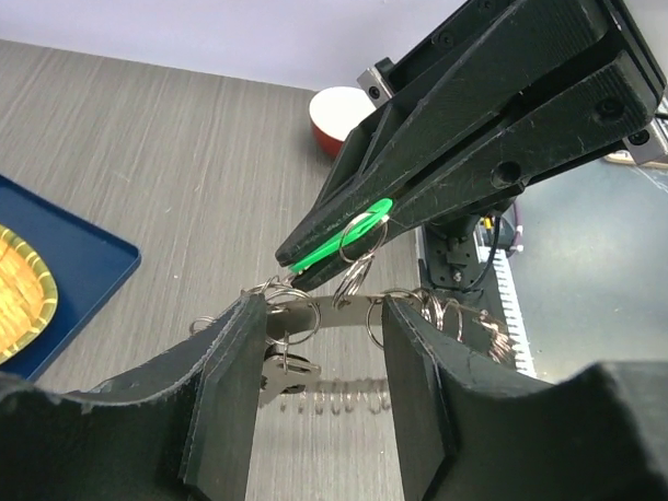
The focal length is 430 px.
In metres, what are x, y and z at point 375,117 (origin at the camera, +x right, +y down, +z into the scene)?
(0.017, -0.057, 0.183)

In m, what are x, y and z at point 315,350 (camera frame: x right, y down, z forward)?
(-0.020, 0.108, 0.464)

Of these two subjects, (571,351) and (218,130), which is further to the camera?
(218,130)

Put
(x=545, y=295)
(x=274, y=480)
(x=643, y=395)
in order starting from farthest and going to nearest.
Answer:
(x=545, y=295) → (x=274, y=480) → (x=643, y=395)

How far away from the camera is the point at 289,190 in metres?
0.579

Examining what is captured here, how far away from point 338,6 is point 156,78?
0.300 meters

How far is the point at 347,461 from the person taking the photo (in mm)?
408

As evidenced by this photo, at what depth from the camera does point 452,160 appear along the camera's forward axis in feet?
0.465

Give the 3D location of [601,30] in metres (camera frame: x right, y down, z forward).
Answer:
(0.074, -0.061, 0.117)

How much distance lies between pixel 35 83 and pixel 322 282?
665 mm

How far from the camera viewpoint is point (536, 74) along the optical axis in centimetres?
12.6

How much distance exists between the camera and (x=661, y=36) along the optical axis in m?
0.131

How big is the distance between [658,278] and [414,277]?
14.67 inches

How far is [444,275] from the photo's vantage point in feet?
1.764

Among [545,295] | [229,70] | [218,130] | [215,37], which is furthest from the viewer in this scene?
[229,70]

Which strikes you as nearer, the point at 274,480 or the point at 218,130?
the point at 274,480

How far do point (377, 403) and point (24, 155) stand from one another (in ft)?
1.713

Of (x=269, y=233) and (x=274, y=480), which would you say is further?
(x=269, y=233)

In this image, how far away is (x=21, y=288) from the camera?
0.424 m

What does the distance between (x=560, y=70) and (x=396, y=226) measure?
0.228 feet

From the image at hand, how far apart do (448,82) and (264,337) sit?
102mm

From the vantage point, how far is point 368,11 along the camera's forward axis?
0.651 m

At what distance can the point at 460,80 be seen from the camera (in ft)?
0.435
